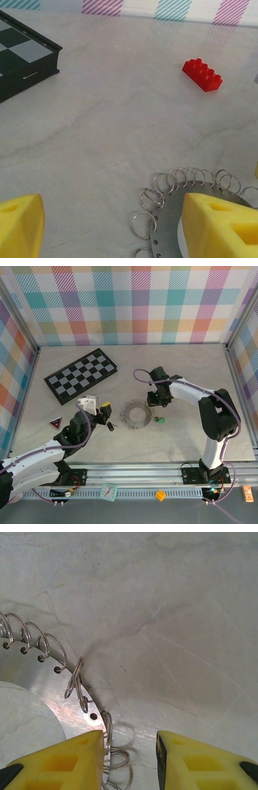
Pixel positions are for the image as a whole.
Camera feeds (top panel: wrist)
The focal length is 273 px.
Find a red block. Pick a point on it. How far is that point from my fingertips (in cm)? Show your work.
Where the fingertips would meet: at (113, 208), depth ~ 9.3 cm
Red block: at (202, 74), depth ~ 45.2 cm
Ahead = object depth - fingertip depth = 45.2 - 9.3 = 35.9 cm
Right of the fingertips ~ 15.3 cm
Down from the fingertips ~ -8.8 cm
Distance = sqrt(ahead**2 + right**2 + down**2) = sqrt(35.9**2 + 15.3**2 + (-8.8)**2) = 40.0 cm
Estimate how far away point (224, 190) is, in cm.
30.8
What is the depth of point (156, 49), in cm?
52.0
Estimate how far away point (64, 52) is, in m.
0.443
